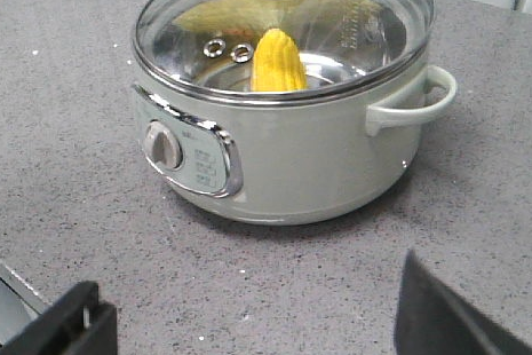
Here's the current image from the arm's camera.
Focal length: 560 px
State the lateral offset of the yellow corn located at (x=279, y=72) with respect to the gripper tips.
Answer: 27 mm to the right
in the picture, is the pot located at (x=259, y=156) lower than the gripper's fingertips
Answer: no
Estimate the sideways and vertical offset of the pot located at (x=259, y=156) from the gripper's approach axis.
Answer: 7 mm to the right, 62 mm down
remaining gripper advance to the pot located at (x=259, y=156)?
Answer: ~270 mm
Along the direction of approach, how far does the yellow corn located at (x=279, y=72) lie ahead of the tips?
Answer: ~375 mm
